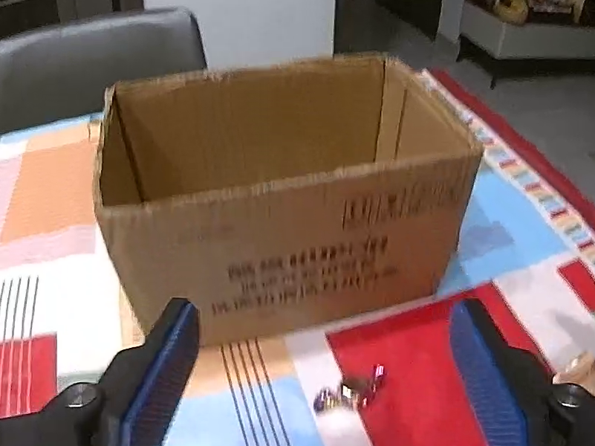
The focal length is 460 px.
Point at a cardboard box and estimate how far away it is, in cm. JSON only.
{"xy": [286, 197], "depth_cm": 24.1}
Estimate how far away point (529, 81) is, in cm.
242.9
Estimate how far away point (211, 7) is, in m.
1.26
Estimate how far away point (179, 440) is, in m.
0.26
